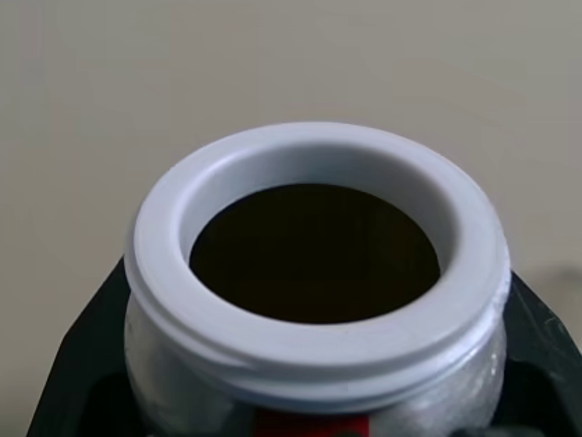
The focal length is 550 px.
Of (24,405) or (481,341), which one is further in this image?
(24,405)

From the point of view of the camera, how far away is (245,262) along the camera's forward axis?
99 millimetres

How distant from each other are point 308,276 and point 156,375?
3.7 cm

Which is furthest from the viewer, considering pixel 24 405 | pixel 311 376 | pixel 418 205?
pixel 24 405

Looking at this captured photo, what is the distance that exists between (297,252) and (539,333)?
0.134 ft

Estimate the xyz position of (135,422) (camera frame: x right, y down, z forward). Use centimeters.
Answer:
(-2.3, 3.1, 8.1)

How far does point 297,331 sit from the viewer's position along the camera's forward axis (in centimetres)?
6.7

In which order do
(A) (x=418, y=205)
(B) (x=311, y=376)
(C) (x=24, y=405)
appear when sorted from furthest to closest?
1. (C) (x=24, y=405)
2. (A) (x=418, y=205)
3. (B) (x=311, y=376)

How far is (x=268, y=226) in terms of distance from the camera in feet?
0.320

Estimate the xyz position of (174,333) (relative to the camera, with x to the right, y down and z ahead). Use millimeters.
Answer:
(-14, 14, 67)

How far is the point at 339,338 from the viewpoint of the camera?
0.067 m

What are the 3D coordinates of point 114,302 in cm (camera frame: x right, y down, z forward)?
(-3.0, 1.4, 9.1)

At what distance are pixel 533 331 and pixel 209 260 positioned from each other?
0.053 m

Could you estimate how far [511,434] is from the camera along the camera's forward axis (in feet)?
0.210

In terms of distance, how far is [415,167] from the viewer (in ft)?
0.289

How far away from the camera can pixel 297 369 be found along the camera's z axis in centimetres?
6.4

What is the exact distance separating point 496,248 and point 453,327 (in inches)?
0.64

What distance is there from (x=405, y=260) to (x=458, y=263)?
0.062ft

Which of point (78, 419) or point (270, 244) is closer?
point (78, 419)

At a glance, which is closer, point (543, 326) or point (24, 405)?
point (543, 326)

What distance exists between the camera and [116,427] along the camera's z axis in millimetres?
80

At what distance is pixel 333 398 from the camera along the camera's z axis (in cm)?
6.4
